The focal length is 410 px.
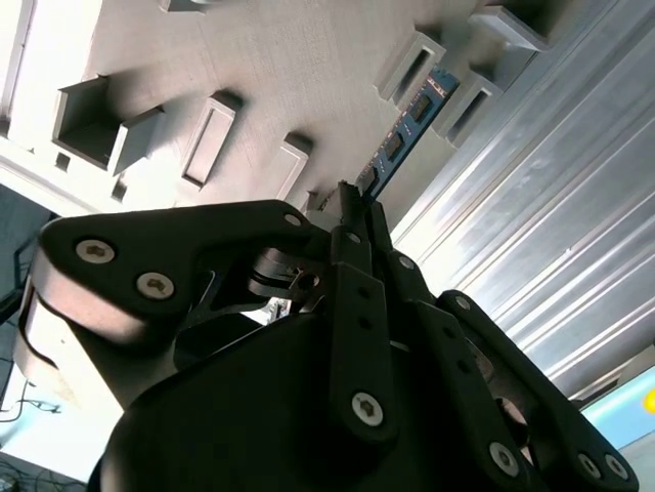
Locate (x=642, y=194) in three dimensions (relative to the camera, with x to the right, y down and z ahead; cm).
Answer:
(19.4, -3.0, 24.6)

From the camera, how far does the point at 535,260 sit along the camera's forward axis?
0.276m

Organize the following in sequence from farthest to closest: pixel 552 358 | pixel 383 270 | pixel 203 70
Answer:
1. pixel 552 358
2. pixel 203 70
3. pixel 383 270

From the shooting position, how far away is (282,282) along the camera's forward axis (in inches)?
4.60

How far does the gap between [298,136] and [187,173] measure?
2.82 inches

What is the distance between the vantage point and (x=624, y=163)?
237mm

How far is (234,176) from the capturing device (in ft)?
0.840

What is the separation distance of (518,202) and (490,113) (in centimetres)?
6.2

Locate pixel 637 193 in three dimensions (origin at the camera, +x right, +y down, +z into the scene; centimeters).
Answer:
(19.1, -3.0, 24.6)

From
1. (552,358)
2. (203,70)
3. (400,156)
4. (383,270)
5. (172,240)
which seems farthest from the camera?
(552,358)

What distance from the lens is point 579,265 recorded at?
0.903ft

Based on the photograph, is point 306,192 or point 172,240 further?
point 306,192

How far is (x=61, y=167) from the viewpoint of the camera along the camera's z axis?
0.890ft

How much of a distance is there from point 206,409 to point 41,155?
0.281 meters

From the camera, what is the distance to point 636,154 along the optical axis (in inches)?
9.20

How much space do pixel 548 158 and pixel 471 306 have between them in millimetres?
161

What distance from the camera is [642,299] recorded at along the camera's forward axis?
28.5 centimetres

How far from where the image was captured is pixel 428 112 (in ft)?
0.462

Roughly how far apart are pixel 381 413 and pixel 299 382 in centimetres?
1.6

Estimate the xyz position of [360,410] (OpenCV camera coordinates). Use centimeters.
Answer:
(0.6, 2.7, 6.6)

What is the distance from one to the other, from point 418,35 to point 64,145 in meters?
0.192

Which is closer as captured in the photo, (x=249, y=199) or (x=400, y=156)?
(x=400, y=156)

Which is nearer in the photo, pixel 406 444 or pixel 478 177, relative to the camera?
pixel 406 444
